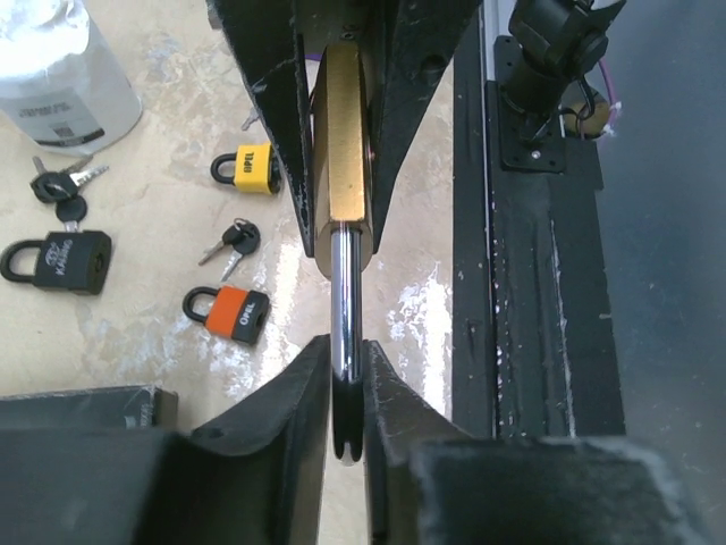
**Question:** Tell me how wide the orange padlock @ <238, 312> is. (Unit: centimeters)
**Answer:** around 4.2 cm

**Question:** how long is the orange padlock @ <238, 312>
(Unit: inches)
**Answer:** around 3.0 in

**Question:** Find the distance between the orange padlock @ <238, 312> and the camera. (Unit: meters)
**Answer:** around 0.373 m

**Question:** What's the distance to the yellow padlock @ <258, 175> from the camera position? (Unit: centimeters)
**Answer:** around 42.3 cm

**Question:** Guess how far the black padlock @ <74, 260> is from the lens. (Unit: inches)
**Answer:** around 14.8 in

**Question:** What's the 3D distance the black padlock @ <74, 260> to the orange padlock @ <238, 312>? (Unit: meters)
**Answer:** around 0.150 m

